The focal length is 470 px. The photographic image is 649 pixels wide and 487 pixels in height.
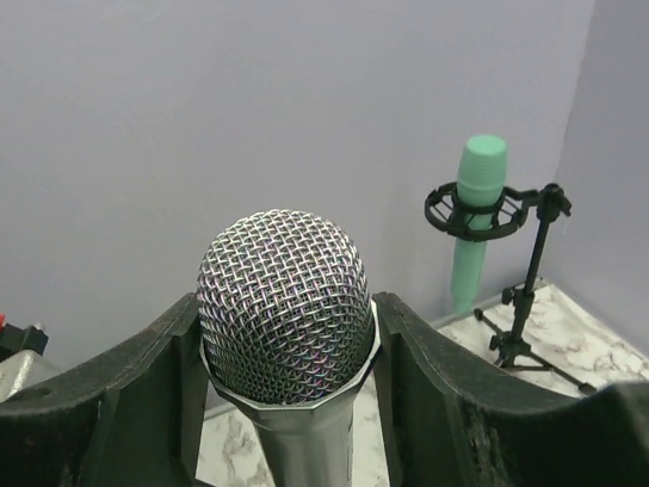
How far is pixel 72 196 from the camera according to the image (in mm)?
445

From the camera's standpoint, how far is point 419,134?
58.0 centimetres

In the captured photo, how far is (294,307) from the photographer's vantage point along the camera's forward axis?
10.4 centimetres

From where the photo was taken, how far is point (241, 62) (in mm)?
443

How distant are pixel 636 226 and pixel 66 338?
0.74 metres

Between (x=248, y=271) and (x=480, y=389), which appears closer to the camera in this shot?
(x=480, y=389)

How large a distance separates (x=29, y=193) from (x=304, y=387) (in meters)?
0.43

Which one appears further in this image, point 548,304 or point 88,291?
point 548,304

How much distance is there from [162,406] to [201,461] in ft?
1.89

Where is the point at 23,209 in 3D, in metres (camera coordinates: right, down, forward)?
(-0.286, -0.032, 0.433)

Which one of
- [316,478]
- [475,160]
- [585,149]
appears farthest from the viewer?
[585,149]

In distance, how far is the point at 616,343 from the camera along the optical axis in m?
0.70

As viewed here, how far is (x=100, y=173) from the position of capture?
0.45 meters

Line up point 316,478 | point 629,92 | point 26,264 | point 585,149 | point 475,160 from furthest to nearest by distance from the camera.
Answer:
point 585,149
point 629,92
point 26,264
point 475,160
point 316,478

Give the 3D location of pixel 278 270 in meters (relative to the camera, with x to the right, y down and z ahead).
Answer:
(-0.010, 0.006, 0.106)

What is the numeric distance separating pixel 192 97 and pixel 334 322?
0.39 metres

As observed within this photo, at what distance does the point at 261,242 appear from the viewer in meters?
0.11

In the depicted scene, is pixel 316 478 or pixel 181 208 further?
pixel 181 208

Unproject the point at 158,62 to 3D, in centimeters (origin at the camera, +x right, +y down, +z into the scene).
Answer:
(-14.9, -16.2, 41.3)

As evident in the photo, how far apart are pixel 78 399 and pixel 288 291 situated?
0.05 meters

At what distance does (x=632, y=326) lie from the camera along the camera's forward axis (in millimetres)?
693

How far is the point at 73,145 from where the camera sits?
1.380ft

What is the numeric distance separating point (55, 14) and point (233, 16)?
5.69 inches
